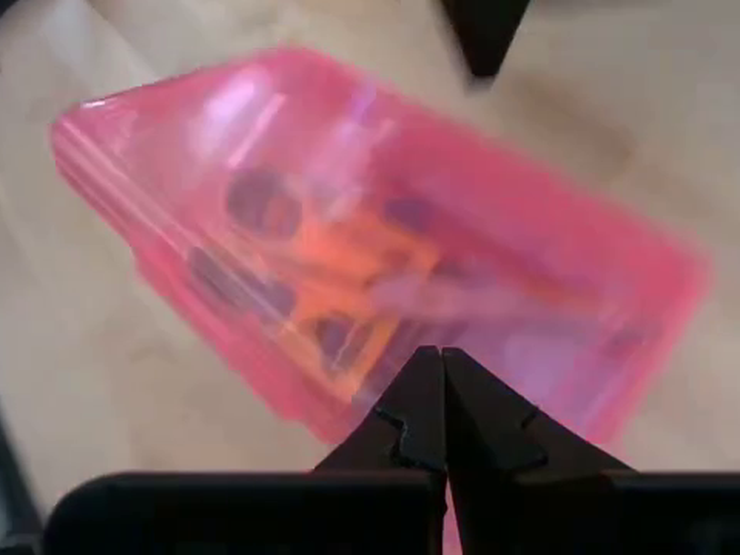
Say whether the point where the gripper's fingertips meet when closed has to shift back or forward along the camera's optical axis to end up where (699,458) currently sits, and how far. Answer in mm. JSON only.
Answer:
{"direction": "forward", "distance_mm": 72}

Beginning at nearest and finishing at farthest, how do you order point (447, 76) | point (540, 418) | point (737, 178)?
1. point (540, 418)
2. point (737, 178)
3. point (447, 76)

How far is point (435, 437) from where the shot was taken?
6.6cm

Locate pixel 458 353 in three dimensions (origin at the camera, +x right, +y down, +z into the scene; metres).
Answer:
(0.018, 0.016, 0.101)

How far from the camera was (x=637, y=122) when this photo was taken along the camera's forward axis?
0.772 feet

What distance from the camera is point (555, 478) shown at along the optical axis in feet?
0.177

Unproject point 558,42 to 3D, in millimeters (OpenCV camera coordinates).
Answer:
(104, -129, 267)

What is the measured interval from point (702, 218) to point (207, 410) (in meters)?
0.248

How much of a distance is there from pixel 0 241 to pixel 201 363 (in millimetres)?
194

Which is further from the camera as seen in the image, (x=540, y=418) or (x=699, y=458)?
(x=699, y=458)

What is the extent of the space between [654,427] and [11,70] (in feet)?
1.709

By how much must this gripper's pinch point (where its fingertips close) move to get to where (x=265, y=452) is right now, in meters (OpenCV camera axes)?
(-0.065, 0.063, 0.128)

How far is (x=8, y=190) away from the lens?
1.198 ft

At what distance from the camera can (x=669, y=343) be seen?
19.6 centimetres

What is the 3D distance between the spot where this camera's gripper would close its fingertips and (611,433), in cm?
12.3

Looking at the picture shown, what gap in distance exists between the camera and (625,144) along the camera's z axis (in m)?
0.233

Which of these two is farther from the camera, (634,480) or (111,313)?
(111,313)

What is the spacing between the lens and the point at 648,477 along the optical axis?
35 millimetres

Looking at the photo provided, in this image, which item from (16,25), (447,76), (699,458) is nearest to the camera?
(699,458)

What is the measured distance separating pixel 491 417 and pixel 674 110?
230 mm

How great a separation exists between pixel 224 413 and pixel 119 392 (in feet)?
0.221

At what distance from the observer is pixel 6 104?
0.406 metres

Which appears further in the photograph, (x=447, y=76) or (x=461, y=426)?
(x=447, y=76)

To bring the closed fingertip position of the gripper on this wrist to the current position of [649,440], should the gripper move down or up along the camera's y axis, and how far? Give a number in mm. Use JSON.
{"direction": "down", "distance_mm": 44}

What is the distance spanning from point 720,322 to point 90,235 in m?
0.347

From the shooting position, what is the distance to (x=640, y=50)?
250 mm

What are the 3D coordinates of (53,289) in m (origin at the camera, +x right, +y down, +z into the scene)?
(-0.194, 0.007, 0.317)
